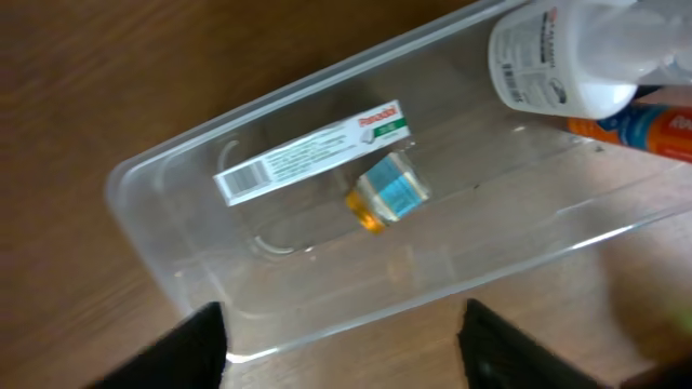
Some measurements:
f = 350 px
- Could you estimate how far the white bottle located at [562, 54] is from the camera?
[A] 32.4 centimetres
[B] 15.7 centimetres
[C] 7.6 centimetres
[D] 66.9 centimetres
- [B] 15.7 centimetres
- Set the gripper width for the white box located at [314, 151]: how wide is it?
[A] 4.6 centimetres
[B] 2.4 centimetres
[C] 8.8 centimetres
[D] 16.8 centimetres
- [B] 2.4 centimetres
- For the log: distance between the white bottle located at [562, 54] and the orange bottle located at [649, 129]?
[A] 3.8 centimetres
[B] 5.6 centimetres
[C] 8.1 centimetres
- [C] 8.1 centimetres
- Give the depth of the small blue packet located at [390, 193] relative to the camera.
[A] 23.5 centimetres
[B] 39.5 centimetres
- [A] 23.5 centimetres
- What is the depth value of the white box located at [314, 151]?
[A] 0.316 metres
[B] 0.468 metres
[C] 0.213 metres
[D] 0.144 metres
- [C] 0.213 metres
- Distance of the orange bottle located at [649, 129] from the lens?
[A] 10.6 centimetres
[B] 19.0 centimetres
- [B] 19.0 centimetres
